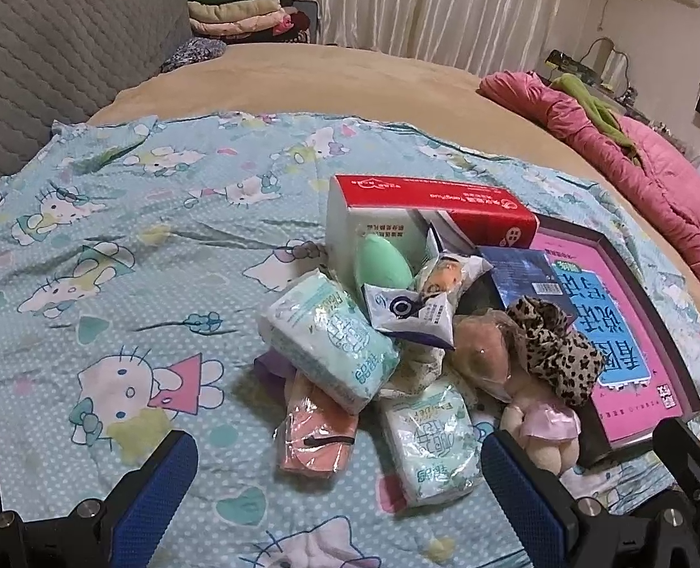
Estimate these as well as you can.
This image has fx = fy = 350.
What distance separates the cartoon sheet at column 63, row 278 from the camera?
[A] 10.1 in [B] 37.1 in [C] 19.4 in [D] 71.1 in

[A] 10.1 in

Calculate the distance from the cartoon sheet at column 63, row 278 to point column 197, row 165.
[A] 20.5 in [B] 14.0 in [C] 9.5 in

[C] 9.5 in

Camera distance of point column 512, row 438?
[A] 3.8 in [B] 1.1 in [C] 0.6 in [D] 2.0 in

[A] 3.8 in

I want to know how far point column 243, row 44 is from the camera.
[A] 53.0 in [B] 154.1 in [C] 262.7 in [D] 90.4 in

[A] 53.0 in

